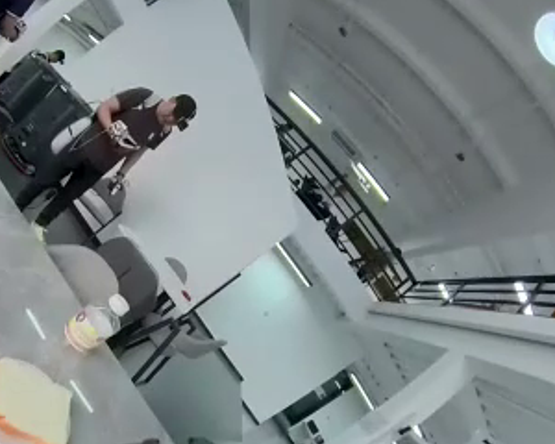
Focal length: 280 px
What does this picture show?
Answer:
It is a tilted view of a large indoor space with a person standing near chairs, a bottle on a grey surface, and a high ceiling with lights.
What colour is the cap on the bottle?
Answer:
The bottle's cap is white.
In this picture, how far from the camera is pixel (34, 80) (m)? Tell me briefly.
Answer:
Pixel (34, 80) sits about 2.45 meters away.
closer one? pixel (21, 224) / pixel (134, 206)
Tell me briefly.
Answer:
Pixel (21, 224) sits closer.
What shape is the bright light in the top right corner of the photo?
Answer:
The bright light looks round.
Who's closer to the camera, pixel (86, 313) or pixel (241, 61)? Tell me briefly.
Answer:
The closer one is pixel (86, 313).
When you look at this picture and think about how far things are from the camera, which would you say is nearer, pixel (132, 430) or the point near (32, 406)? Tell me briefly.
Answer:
The point near (32, 406) is nearer.
